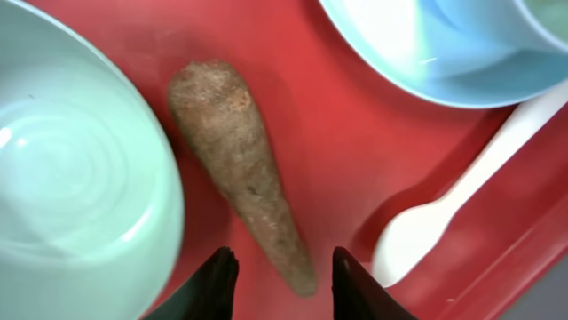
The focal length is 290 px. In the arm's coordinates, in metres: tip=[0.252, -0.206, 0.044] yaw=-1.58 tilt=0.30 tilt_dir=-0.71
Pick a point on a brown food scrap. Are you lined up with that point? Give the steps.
Brown food scrap: at (236, 169)
Spot straight below the gripper: (266, 220)
Error right in the image ≈ -0.012 m
Error up in the image ≈ 0.026 m
Image right, in the arm's axes = (cos(yaw), sin(yaw)) = (cos(-1.58), sin(-1.58)) = (-0.009, -1.000)
Image up, in the arm's axes = (-sin(yaw), cos(yaw)) = (1.000, -0.009)
Move = error right × image right + error up × image up = -0.012 × (-0.009, -1.000) + 0.026 × (1.000, -0.009) = (0.026, 0.012) m
Goal = tip + move = (0.252, -0.206) + (0.026, 0.012) = (0.278, -0.194) m
Length of the move = √(0.026² + 0.012²) = 0.029 m
Lined up (within 0.02 m)? 0.029 ≥ 0.02, so no
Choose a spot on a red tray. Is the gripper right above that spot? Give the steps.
Red tray: at (356, 160)
Spot straight below the gripper: (266, 220)
Error right in the image ≈ 0.051 m
Error up in the image ≈ 0.021 m
Image right, in the arm's axes = (cos(yaw), sin(yaw)) = (cos(-1.58), sin(-1.58)) = (-0.009, -1.000)
Image up, in the arm's axes = (-sin(yaw), cos(yaw)) = (1.000, -0.009)
Move = error right × image right + error up × image up = 0.051 × (-0.009, -1.000) + 0.021 × (1.000, -0.009) = (0.021, -0.051) m
Goal = tip + move = (0.252, -0.206) + (0.021, -0.051) = (0.273, -0.257) m
Length of the move = √(0.021² + (-0.051)²) = 0.055 m
Lined up (within 0.02 m)? 0.055 ≥ 0.02, so no
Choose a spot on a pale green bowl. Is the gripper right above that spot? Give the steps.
Pale green bowl: at (72, 178)
Spot straight below the gripper: (266, 220)
Error right in the image ≈ -0.085 m
Error up in the image ≈ 0.017 m
Image right, in the arm's axes = (cos(yaw), sin(yaw)) = (cos(-1.58), sin(-1.58)) = (-0.009, -1.000)
Image up, in the arm's axes = (-sin(yaw), cos(yaw)) = (1.000, -0.009)
Move = error right × image right + error up × image up = -0.085 × (-0.009, -1.000) + 0.017 × (1.000, -0.009) = (0.018, 0.085) m
Goal = tip + move = (0.252, -0.206) + (0.018, 0.085) = (0.270, -0.121) m
Length of the move = √(0.018² + 0.085²) = 0.087 m
Lined up (within 0.02 m)? 0.087 ≥ 0.02, so no
